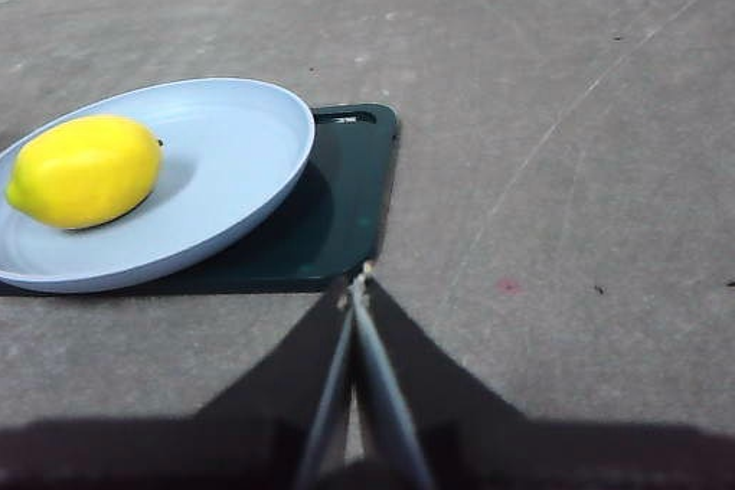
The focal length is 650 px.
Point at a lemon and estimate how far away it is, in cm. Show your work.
Location: (88, 169)
Endpoints: (60, 125), (108, 221)
Span in the image = √((108 − 60)² + (221 − 125)²) = 107 px
True span ≈ 5.7 cm
Distance from the camera = focal length × true span / span in the image = 650 × 5.7 / 107 = 34.6 cm
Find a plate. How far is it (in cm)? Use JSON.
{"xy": [235, 134], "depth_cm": 41.8}
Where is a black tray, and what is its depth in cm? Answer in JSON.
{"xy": [319, 238], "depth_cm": 33.1}
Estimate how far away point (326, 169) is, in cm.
38.3
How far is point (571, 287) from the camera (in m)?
0.284
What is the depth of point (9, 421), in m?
0.274
